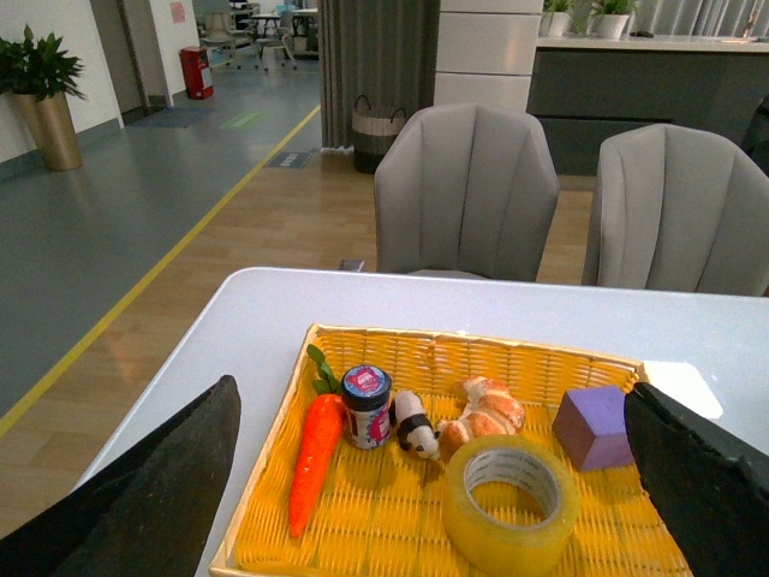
Query: In the gripper's camera frame: up or down to point at the yellow basket at (375,525)?
Result: down
Query: the carrot at (325,421) or the tape at (500,547) closer to fingers
Result: the tape
Query: What is the full left/right, up/down, forward/back move of the jaws toward the croissant at (493,411)?
Result: 10.2 centimetres to the right, then 27.5 centimetres down, then 28.4 centimetres forward
Query: remaining fingertip advance to the yellow basket at (375,525)?
Result: 19.0 centimetres
